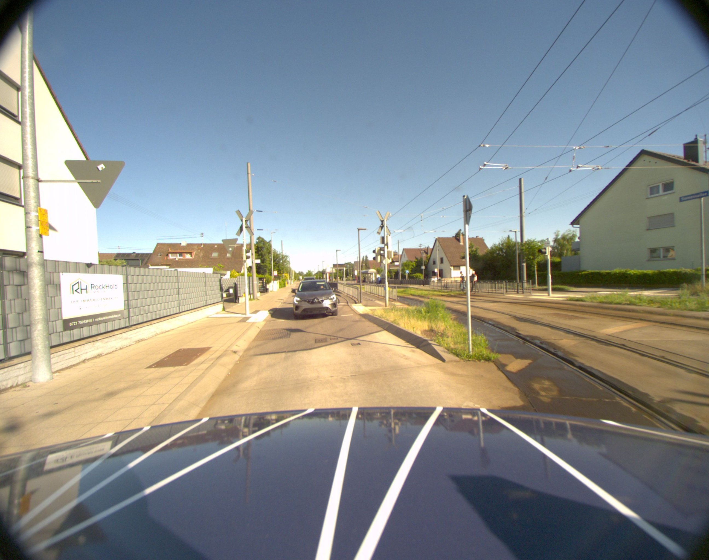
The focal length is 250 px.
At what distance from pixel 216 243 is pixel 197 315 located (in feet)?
179

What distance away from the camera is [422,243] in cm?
7396

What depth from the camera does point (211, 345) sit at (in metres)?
6.30

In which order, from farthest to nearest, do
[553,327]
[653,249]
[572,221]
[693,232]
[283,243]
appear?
1. [283,243]
2. [572,221]
3. [653,249]
4. [693,232]
5. [553,327]

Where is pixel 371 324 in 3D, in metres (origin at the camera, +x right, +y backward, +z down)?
(0.54, -8.74, 1.46)

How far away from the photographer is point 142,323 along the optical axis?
6459 mm

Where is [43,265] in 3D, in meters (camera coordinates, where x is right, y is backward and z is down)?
(-11.33, -9.03, -0.61)

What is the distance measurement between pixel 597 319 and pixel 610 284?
1841 cm

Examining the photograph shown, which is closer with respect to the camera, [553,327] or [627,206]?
[553,327]

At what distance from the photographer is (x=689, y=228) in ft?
65.1

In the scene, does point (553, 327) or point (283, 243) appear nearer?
point (553, 327)

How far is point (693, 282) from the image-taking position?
640 inches

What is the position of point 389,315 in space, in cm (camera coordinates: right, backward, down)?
(126, -928, 120)

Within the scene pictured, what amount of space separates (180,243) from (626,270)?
230 feet

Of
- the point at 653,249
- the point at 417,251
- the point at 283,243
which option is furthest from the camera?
the point at 417,251

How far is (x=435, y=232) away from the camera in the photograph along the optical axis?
22.9 meters

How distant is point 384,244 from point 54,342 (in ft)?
36.7

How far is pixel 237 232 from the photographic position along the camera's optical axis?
1124cm

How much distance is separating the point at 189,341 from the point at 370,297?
14.4 m

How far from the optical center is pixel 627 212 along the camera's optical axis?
2335cm

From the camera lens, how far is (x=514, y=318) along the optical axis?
28.5ft

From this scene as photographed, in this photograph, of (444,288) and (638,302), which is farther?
(444,288)

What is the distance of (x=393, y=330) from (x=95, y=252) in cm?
1420
